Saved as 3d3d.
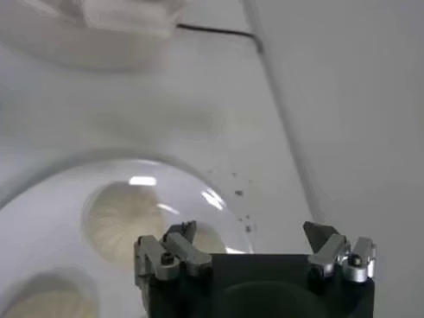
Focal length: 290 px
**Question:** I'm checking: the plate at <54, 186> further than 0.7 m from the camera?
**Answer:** no

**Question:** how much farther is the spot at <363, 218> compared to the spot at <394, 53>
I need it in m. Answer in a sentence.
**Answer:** It's 0.061 m deeper.

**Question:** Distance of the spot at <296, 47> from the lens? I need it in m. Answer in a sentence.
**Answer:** Its depth is about 0.527 m.

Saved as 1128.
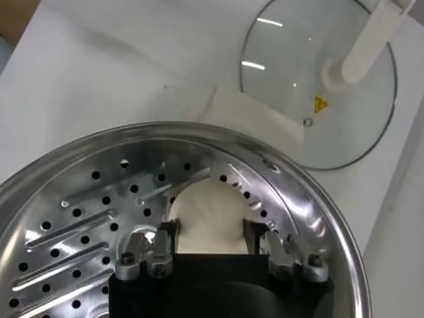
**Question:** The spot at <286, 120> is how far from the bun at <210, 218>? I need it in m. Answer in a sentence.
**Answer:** That's roughly 0.263 m.

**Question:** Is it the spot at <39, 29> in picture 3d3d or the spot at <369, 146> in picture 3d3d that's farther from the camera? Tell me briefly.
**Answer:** the spot at <369, 146> in picture 3d3d

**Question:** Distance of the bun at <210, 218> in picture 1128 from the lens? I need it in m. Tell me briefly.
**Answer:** Depth: 0.230 m.

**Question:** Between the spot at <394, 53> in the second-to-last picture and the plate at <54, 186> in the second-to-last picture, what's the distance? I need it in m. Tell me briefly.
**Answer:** Roughly 0.468 m in a straight line.

